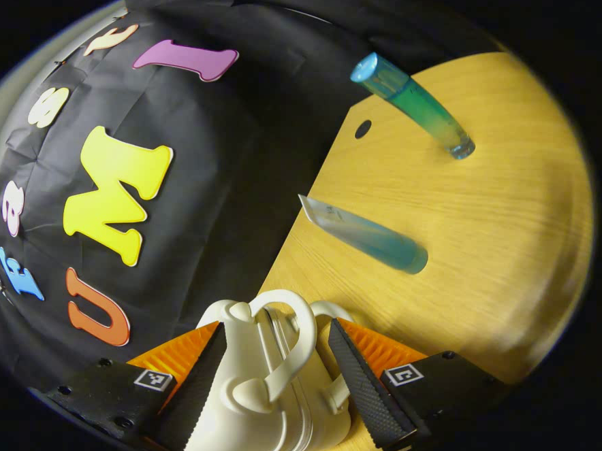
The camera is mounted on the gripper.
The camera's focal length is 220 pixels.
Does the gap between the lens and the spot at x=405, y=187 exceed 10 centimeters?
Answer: yes
